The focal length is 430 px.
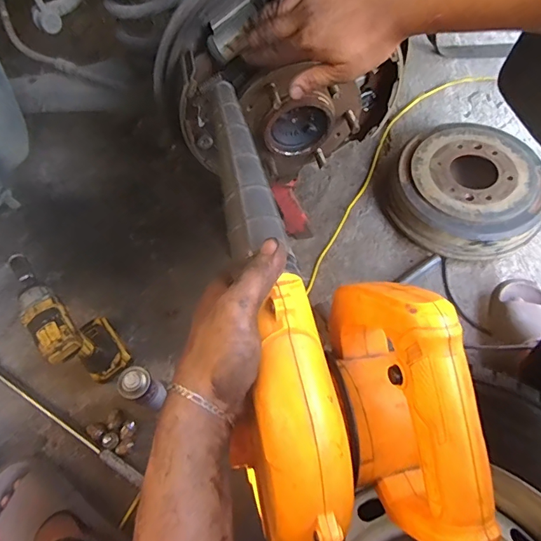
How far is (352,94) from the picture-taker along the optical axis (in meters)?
0.538

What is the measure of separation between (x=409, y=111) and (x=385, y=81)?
24.17 inches

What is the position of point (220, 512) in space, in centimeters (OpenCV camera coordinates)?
(-3.0, 14.0, 25.5)

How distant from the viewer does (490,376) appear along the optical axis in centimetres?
63.3

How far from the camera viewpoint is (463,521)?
23.7 cm

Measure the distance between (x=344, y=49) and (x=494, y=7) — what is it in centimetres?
11.8

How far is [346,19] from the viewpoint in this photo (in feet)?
1.209

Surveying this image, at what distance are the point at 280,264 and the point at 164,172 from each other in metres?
0.823

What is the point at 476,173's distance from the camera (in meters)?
1.046

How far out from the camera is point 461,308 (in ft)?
2.886

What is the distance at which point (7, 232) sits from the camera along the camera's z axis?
1.037m

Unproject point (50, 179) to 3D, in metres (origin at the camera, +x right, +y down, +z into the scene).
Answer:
(-0.561, -0.233, 1.055)

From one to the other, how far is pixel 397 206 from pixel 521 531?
0.593 m

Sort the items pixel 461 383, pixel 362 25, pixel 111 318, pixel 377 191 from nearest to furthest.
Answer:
1. pixel 461 383
2. pixel 362 25
3. pixel 111 318
4. pixel 377 191

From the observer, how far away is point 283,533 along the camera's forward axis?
26.8 cm

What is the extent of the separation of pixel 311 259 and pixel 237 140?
59.5 centimetres

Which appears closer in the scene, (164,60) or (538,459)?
(164,60)

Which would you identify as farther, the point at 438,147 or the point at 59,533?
the point at 438,147

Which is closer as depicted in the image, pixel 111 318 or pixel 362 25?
pixel 362 25

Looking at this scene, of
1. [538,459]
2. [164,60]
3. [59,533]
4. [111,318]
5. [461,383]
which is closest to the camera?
[461,383]

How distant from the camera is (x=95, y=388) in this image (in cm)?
84.5

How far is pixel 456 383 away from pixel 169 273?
0.749 m

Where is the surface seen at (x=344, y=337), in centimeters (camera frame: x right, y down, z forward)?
(5.8, 5.2, 34.8)
